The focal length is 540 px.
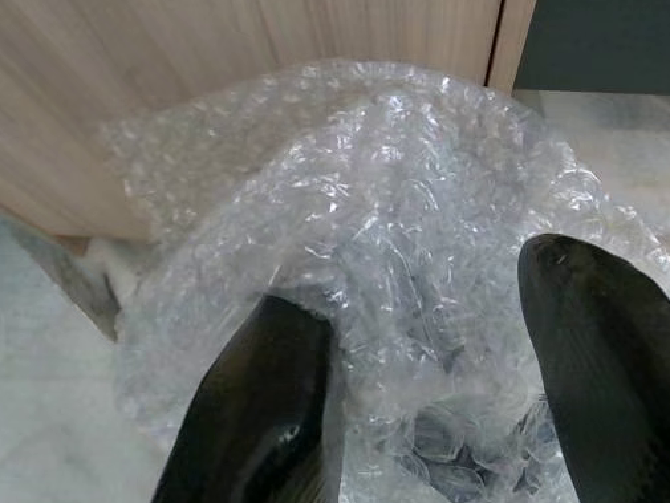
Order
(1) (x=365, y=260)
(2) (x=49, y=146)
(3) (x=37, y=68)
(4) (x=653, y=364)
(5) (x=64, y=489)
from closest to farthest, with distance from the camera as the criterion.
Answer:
(4) (x=653, y=364)
(1) (x=365, y=260)
(3) (x=37, y=68)
(2) (x=49, y=146)
(5) (x=64, y=489)

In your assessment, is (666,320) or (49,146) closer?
(666,320)

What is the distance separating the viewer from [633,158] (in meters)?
0.81

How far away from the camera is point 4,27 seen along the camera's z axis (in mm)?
342

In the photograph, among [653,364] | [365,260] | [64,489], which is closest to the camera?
[653,364]

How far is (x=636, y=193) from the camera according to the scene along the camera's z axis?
0.79 metres

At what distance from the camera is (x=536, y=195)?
0.441 feet

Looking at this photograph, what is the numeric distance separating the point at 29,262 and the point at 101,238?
119 millimetres

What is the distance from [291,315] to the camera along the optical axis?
0.246ft

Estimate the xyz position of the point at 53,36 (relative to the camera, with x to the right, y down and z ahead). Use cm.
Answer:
(-17.7, -13.5, 34.4)

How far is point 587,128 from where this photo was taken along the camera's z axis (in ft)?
2.76

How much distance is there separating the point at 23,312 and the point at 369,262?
873mm

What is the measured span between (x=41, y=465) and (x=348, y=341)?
0.80 metres

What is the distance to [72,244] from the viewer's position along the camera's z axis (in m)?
0.82

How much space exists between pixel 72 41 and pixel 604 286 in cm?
36.9

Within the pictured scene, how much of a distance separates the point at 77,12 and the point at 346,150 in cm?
28.3

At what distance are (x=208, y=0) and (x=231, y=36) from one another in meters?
0.03

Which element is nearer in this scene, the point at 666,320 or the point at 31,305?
the point at 666,320

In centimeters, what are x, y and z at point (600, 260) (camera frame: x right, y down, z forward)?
(3.9, 0.1, 7.8)

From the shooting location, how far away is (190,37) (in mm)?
330

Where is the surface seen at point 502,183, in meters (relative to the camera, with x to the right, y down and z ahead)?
(0.042, -0.017, 0.135)

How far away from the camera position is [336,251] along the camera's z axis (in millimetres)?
94

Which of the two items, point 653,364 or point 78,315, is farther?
point 78,315
